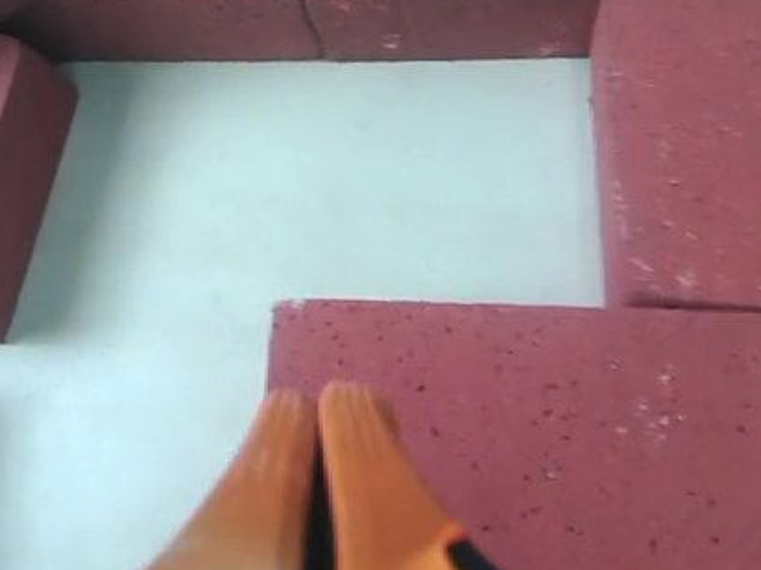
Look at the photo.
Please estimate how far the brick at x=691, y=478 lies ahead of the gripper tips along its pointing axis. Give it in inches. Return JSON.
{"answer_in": 4.6}
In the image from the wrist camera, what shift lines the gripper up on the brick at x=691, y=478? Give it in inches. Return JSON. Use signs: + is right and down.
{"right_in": 4.2, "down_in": 3.6}
